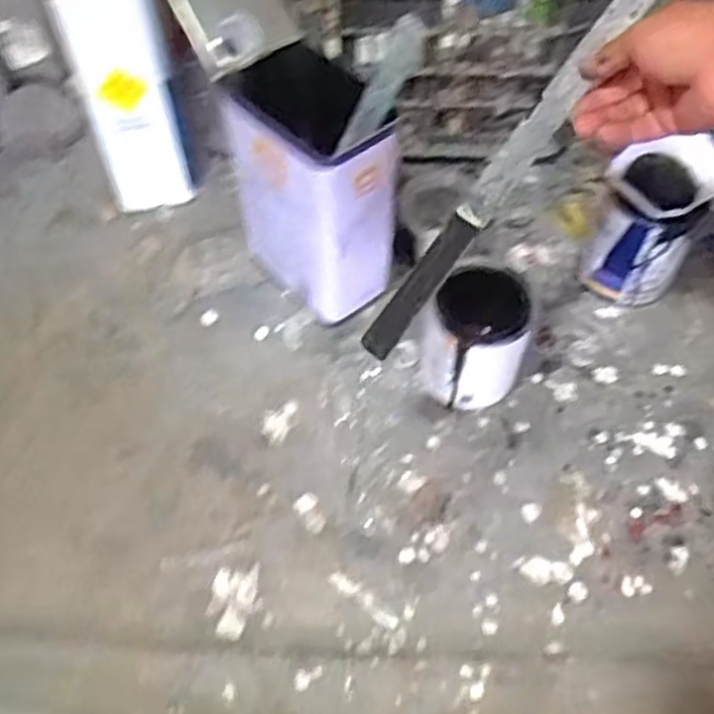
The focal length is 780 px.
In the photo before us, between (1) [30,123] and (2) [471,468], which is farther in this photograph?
(1) [30,123]

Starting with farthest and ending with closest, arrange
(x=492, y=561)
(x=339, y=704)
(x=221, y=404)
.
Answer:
1. (x=221, y=404)
2. (x=492, y=561)
3. (x=339, y=704)

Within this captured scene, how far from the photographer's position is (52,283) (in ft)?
3.340

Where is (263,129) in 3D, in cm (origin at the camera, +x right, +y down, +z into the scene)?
(-9.2, -22.1, 76.6)

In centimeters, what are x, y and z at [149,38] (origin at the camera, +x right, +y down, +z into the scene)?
(-23.2, -35.4, 87.1)

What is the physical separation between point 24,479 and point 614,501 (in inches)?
25.21

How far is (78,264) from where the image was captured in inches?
40.68

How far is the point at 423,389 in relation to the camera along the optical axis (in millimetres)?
884

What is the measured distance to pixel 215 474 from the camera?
836mm

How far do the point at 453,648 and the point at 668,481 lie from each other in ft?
0.960

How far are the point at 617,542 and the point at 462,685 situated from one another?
0.215 metres

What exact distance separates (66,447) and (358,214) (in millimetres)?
422

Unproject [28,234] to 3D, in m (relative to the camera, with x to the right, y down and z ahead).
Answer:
(-0.469, -0.174, 1.088)

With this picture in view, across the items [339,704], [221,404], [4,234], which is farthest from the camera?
[4,234]

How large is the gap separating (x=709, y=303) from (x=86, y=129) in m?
0.887

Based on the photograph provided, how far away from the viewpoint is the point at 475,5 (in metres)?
0.909

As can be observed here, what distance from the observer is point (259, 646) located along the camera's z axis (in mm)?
725

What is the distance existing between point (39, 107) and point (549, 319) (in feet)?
2.579

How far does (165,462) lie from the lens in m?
0.852

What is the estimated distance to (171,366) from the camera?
3.023 feet

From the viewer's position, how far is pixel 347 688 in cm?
70.5

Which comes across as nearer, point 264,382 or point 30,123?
point 264,382
